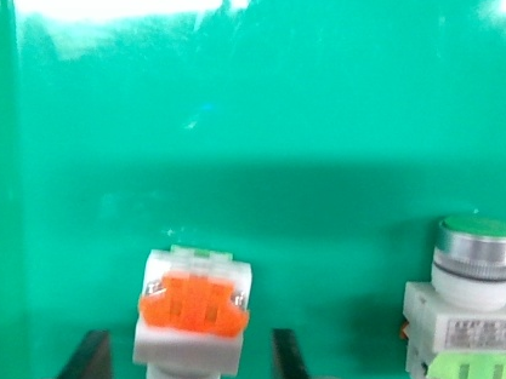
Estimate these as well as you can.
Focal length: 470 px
Prompt: Determine the physical width of the orange-red-ended button at pixel 191,303.
Response: 0.7 inches.

Prompt: Estimate how far from the lens the green tray at pixel 280,85 is.
Response: 6.6 inches.

Prompt: What is the depth value of the orange-red-ended button at pixel 191,303?
Response: 6.1 inches.

Prompt: How far is the green tray at pixel 280,85 located from the orange-red-ended button at pixel 191,303?
Response: 3.2 inches.

Prompt: Tell me the actual length of the orange-red-ended button at pixel 191,303.
Response: 1.4 inches.

